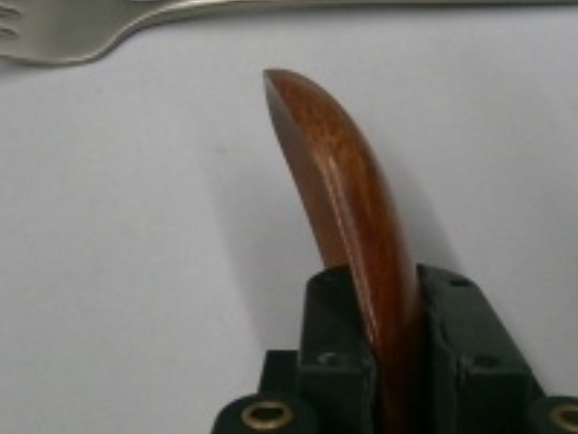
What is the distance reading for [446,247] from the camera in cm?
11.8

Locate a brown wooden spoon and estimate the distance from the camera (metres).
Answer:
[348, 183], 0.085 metres

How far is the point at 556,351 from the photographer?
0.352ft

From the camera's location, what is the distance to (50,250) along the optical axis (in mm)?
128

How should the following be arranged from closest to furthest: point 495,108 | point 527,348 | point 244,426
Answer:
point 244,426 < point 527,348 < point 495,108

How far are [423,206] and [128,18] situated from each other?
80mm

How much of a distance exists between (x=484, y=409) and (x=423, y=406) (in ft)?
0.044

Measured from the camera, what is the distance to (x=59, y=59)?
0.477 ft

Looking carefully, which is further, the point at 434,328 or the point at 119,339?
the point at 119,339

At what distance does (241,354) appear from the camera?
114 millimetres

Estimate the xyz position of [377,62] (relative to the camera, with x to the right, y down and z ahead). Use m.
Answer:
(0.019, -0.033, 0.138)

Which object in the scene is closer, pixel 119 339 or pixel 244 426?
pixel 244 426

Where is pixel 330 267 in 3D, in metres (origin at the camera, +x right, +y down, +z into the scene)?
(0.007, 0.009, 0.108)

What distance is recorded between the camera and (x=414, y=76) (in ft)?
0.443

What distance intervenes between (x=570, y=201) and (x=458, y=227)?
0.073 feet

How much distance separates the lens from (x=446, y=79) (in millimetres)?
134

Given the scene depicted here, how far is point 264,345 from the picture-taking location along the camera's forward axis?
0.375ft

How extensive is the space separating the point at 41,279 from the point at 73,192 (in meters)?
0.019
